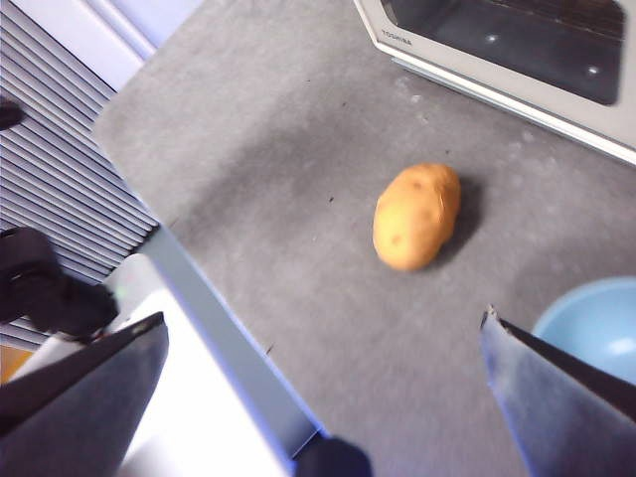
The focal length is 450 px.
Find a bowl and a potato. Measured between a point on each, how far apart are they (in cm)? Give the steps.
Bowl: at (597, 323), depth ≈ 29.2 cm
Potato: at (417, 215), depth ≈ 35.1 cm
Difference in the image plane ≈ 12.7 cm
Depth difference = 35.1 - 29.2 = 5.9 cm
Distance = √(difference in the image plane² + depth difference²) = √(12.7² + 5.9²) = 14.0 cm
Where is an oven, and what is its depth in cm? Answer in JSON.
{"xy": [518, 40], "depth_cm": 32.1}
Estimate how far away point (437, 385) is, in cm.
34.2
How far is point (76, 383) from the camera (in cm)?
8.8
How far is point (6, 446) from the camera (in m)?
0.071
